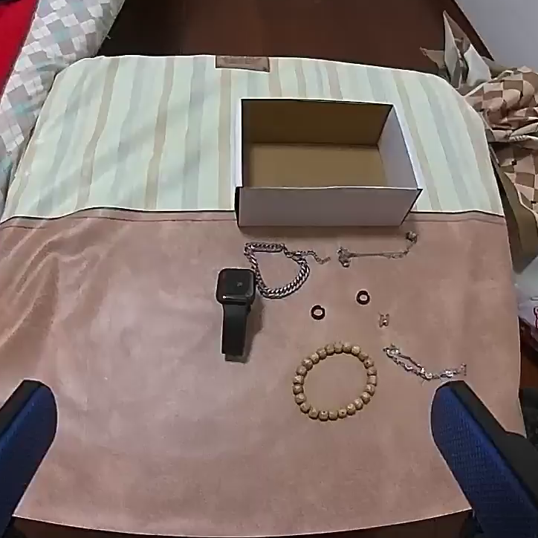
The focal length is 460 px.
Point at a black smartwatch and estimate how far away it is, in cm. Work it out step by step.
Pixel: (236, 311)
Endpoints: (231, 361), (238, 268)
Size in the image = sqrt((238 - 231)**2 + (361 - 268)**2) = 93 px
Real size ~ 8.5 cm
Depth = focal length * real size / size in the image = 460 * 8.5 / 93 = 42.0 cm
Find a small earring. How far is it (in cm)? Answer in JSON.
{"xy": [383, 319], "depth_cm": 43.0}
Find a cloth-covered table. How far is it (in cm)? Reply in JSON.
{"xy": [120, 341], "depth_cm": 42.0}
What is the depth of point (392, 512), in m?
0.345
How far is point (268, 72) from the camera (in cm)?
59.9
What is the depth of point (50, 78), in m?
0.588
